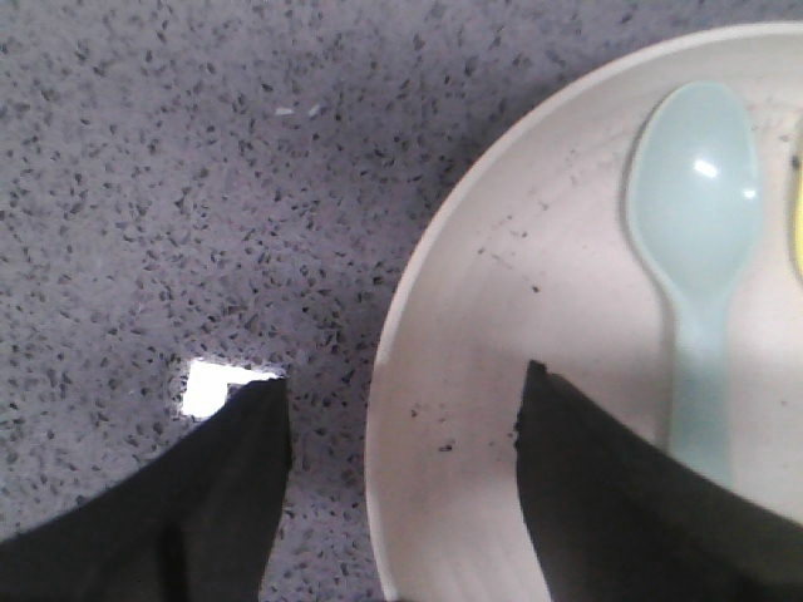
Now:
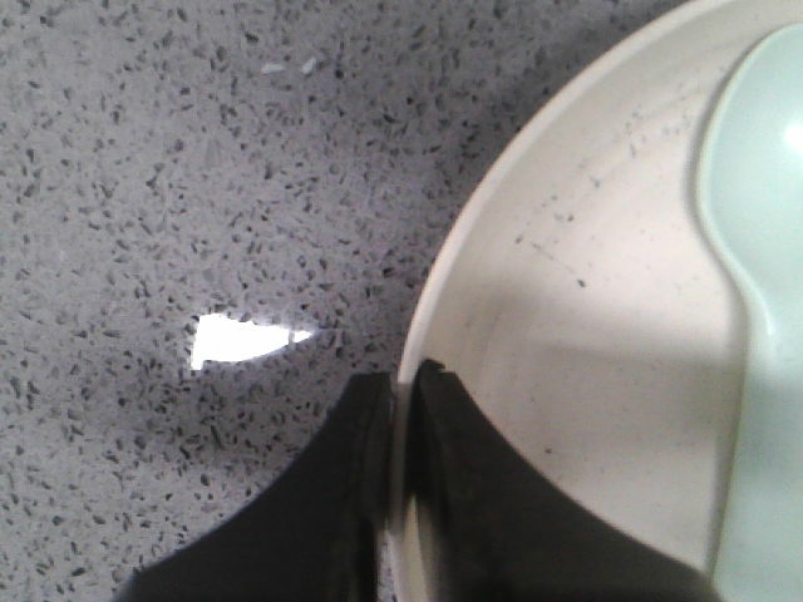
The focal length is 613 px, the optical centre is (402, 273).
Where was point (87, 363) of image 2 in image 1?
[115, 356]
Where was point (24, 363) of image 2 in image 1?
[60, 356]
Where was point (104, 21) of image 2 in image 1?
[147, 72]
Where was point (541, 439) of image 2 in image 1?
[507, 426]
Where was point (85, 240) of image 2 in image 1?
[120, 250]
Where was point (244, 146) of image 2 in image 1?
[258, 173]
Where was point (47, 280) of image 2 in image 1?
[85, 284]
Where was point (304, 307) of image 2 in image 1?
[305, 310]
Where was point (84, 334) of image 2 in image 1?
[114, 331]
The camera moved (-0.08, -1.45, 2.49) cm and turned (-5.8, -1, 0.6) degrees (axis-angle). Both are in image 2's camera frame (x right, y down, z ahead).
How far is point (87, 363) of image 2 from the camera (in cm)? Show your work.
In image 1: (115, 356)
Lens distortion: small
Corrected for the turn = (115, 356) rotated by (5.8, 1, -0.6) degrees = (131, 296)
Disparity in y = 296 - 363 = -67 px
Pixels from centre = 296 - 273 = 23 px
Depth = (focal length * move down - pixels from centre * move ahead) / disparity = (613 * (-1.45) - 23 * 2.49) / (-67) = (-888.85 - 57.27) / (-67) = -946.12 / (-67) = 14.1 cm
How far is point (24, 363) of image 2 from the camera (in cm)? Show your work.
In image 1: (60, 356)
Lens distortion: small
Corrected for the turn = (60, 356) rotated by (5.8, 1, -0.6) degrees = (77, 296)
Disparity in y = 296 - 363 = -67 px
Pixels from centre = 296 - 273 = 23 px
Depth = (focal length * move down - pixels from centre * move ahead) / disparity = (613 * (-1.45) - 23 * 2.49) / (-67) = (-888.85 - 57.27) / (-67) = -946.12 / (-67) = 14.1 cm
